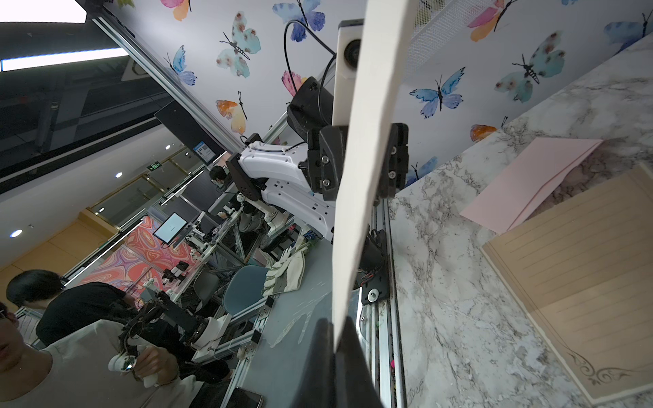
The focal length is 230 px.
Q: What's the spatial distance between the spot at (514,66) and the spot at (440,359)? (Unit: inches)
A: My estimate is 26.4 in.
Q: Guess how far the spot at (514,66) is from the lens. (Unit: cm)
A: It's 58.4 cm away.
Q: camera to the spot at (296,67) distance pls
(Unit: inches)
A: Its depth is about 25.8 in.
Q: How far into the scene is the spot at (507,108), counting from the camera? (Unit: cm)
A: 63.4 cm.
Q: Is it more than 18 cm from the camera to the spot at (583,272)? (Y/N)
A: Y.
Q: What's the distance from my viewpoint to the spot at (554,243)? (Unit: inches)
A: Its depth is about 11.5 in.
